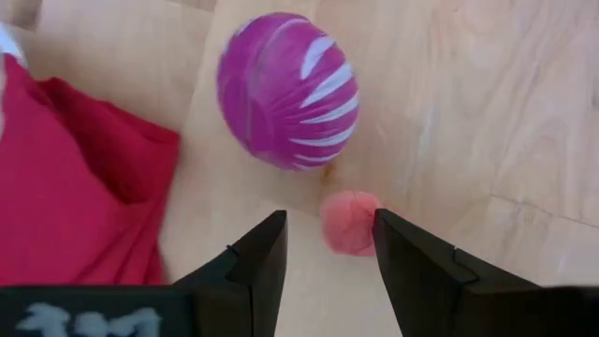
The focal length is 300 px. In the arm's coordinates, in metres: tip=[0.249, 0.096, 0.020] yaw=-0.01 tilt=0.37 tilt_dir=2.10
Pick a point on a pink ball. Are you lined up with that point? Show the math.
Pink ball: pixel (285, 80)
Where the gripper would land: (331, 218)
Gap right in the picture ≈ -0.011 m
Gap up in the picture ≈ 0.046 m
Picture right, in the arm's axes = (cos(yaw), sin(yaw)) = (cos(-0.01), sin(-0.01)) = (1.000, -0.010)
Picture up, in the arm's axes = (-sin(yaw), cos(yaw)) = (0.010, 1.000)
Move = gap right × picture right + gap up × picture up = -0.011 × (1.000, -0.010) + 0.046 × (0.010, 1.000) = (-0.011, 0.046) m
New position = tip + move = (0.249, 0.096) + (-0.011, 0.046) = (0.238, 0.142) m
Distance to move = √((-0.011)² + 0.046²) = 0.047 m
Lined up (within 0.02 m)? 0.047 ≥ 0.02, so no
